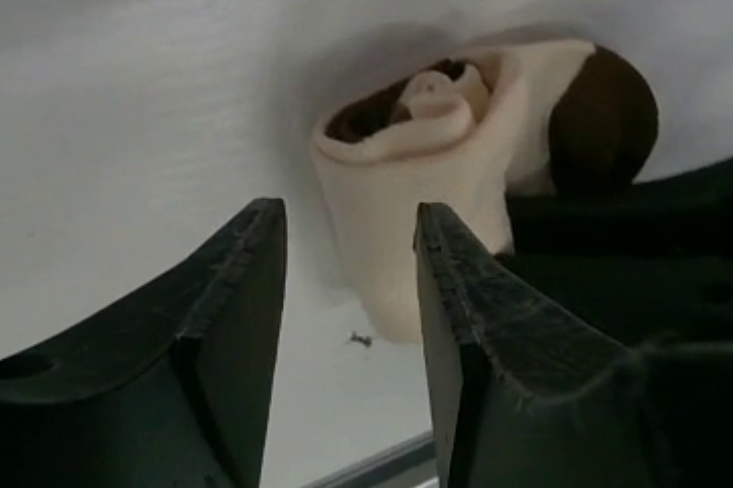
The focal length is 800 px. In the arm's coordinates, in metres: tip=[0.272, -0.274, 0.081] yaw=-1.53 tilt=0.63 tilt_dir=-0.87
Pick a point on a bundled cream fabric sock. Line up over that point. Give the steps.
Bundled cream fabric sock: pixel (458, 134)
Where the gripper would land: (218, 69)
Gap right in the image ≈ 0.054 m
Gap up in the image ≈ -0.019 m
Image right, in the arm's axes = (cos(yaw), sin(yaw)) = (cos(-1.53), sin(-1.53)) = (0.041, -0.999)
Image up, in the arm's axes = (-sin(yaw), cos(yaw)) = (0.999, 0.041)
Move = gap right × image right + gap up × image up = 0.054 × (0.041, -0.999) + (-0.019) × (0.999, 0.041) = (-0.017, -0.055) m
New position = tip + move = (0.272, -0.274) + (-0.017, -0.055) = (0.255, -0.329) m
Length of the move = √((-0.017)² + (-0.055)²) = 0.058 m
Lined up before moving (within 0.02 m)? 0.058 ≥ 0.02, so no
